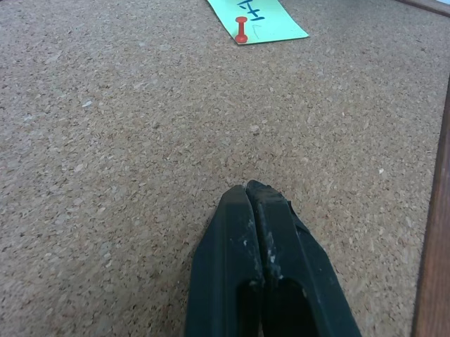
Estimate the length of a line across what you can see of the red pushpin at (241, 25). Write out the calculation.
Real span ≈ 1.5 cm
Opposite edges: (241, 16), (241, 43)
Span in pixels = 43 - 16 = 27 px
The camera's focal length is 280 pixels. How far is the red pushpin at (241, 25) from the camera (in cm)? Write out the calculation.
Distance = focal length · real span / span in pixels = 280 · 1.5 / 27 = 15.6 cm
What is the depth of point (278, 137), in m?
0.125
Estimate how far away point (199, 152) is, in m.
0.115
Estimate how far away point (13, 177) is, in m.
0.102
